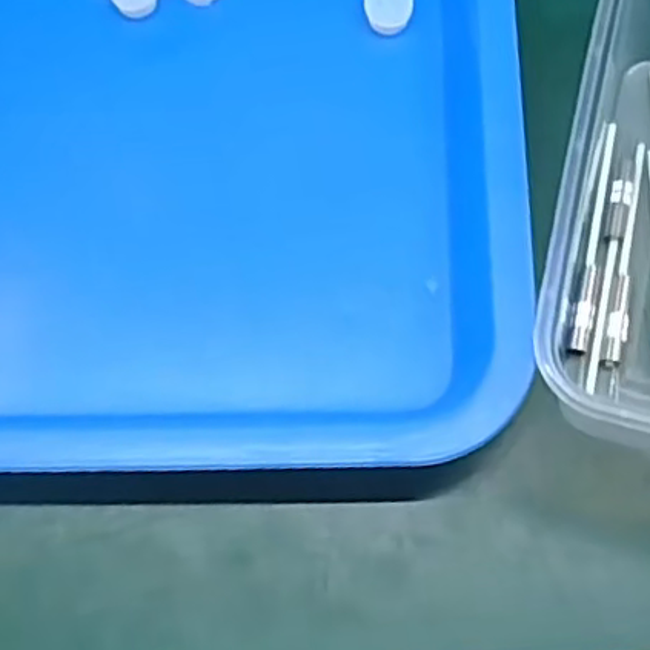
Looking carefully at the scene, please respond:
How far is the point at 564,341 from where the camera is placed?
0.270 m

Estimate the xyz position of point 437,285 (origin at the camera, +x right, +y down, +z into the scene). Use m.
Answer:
(0.036, -0.012, 0.282)

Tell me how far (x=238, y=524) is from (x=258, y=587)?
0.019 m

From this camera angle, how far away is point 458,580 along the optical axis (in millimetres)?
249

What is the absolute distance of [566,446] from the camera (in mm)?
264

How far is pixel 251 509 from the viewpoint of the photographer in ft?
0.852

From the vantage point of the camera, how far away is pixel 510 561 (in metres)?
0.250

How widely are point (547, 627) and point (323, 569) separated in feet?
0.213

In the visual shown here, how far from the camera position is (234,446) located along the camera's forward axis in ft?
0.805

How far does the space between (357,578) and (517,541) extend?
47 millimetres

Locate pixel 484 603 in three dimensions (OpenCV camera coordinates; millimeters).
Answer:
(45, 78, 246)

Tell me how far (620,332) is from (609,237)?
0.107 feet

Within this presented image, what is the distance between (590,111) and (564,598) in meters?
0.159

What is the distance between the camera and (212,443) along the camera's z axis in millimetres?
250

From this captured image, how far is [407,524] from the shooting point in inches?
10.09

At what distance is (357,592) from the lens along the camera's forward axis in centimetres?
24.8

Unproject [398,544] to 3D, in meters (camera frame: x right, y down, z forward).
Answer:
(0.022, 0.063, 0.254)
